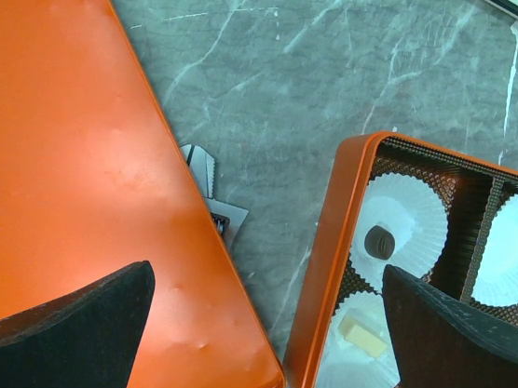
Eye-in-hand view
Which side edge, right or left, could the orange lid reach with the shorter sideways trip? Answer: left
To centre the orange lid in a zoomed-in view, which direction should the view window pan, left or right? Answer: left
